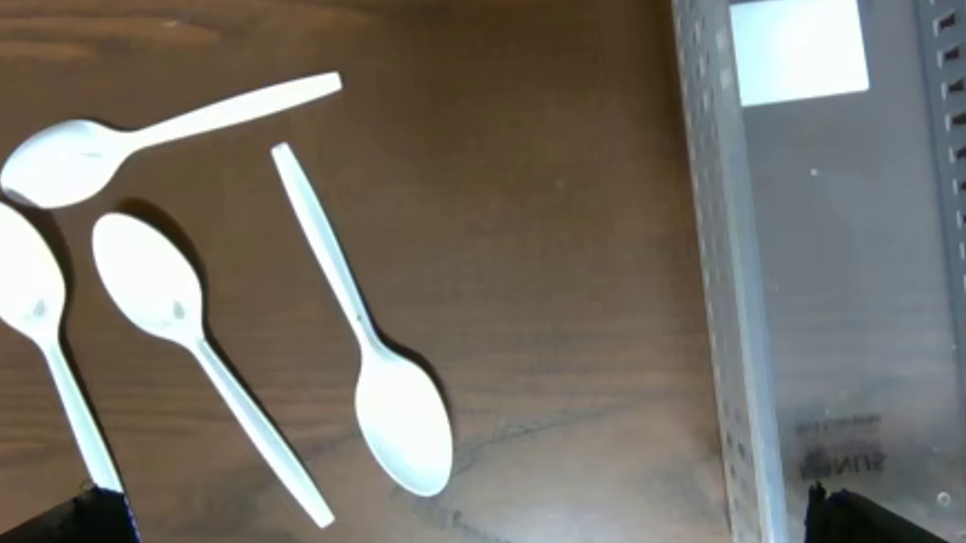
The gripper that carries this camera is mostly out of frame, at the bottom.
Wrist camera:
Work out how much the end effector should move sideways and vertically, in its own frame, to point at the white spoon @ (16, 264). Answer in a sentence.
To center the white spoon @ (16, 264) on the tool axis, the gripper moves 20.3 centimeters left and 6.7 centimeters down.
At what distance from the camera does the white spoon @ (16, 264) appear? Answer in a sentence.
The white spoon @ (16, 264) sits 32.7 centimeters from the camera.
